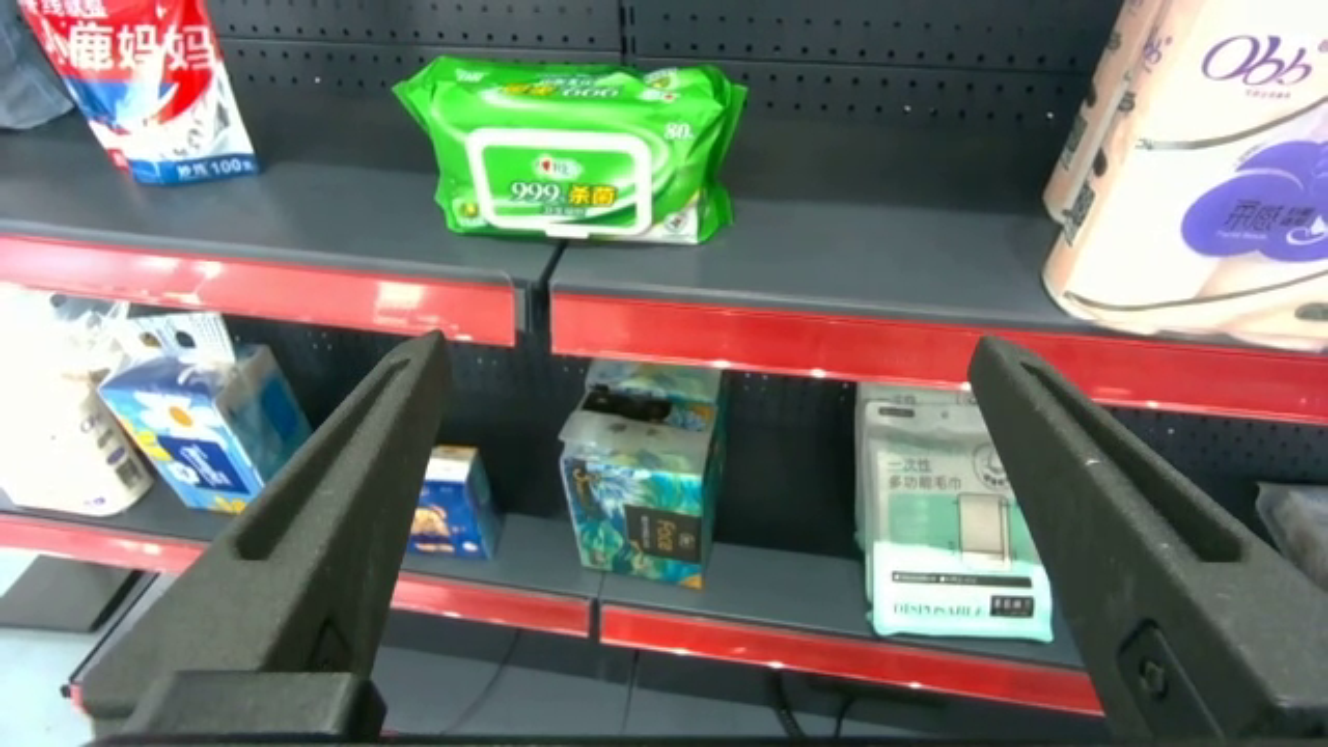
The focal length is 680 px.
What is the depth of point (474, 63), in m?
0.45
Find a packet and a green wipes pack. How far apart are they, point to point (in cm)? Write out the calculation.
Packet: pixel (131, 48), depth ≈ 49.0 cm
Green wipes pack: pixel (577, 146), depth ≈ 41.5 cm
Offset in the image plane ≈ 34.9 cm
Depth offset = 49.0 - 41.5 = 7.5 cm
Straight-line distance = sqrt(offset in the image plane^2 + depth offset^2) = sqrt(34.9^2 + 7.5^2) = 35.7 cm
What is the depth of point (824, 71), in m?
0.59
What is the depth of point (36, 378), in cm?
67.7
